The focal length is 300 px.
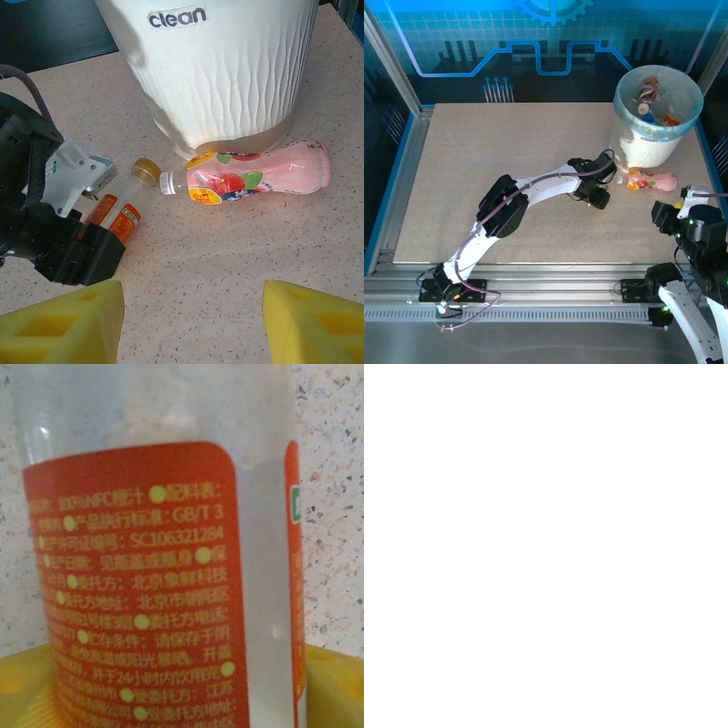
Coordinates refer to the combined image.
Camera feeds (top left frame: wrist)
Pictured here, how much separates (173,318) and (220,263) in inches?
3.23

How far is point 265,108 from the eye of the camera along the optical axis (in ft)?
1.134

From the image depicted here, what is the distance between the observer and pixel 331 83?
1.574 feet

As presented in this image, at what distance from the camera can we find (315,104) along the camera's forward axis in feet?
1.520

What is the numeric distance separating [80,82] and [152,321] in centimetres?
51.5

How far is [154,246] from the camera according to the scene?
0.387m

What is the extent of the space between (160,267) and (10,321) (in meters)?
0.313

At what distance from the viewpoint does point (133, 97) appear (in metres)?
0.571

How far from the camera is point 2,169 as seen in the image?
0.217m

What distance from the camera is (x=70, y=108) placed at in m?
0.597

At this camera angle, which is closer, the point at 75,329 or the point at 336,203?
the point at 75,329

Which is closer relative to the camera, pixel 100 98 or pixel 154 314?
pixel 154 314

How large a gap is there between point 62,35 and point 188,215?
51.2 cm

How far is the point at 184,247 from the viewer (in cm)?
37.8

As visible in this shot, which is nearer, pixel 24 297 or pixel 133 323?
pixel 133 323

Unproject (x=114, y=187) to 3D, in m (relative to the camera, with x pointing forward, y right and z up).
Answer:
(0.405, -0.091, -0.008)

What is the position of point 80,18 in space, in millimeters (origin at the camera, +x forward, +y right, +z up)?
(618, -210, 341)
